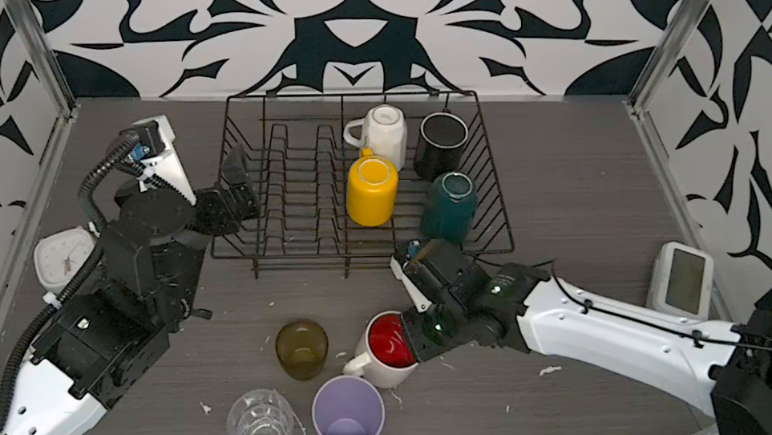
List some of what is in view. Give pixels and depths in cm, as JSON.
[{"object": "yellow mug", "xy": [373, 179], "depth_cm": 95.8}, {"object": "black mug", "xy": [443, 136], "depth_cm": 101.8}, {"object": "cream mug dark green outside", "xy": [452, 195], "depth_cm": 92.1}, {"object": "white faceted mug", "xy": [384, 127], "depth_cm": 101.2}, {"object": "black wire dish rack", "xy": [366, 174], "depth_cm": 96.0}, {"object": "olive green glass cup", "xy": [301, 347], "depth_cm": 89.5}]
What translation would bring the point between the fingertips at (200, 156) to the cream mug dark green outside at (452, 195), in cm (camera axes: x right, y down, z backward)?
33.4, 5.7, -22.7
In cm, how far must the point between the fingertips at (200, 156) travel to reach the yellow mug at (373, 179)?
34.3
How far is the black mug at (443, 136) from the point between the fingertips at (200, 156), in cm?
47.0
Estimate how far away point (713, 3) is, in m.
1.07
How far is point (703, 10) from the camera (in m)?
1.08
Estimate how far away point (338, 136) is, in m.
1.11
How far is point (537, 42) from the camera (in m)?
1.18
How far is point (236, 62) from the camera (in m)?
1.21
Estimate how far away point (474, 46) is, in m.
1.18
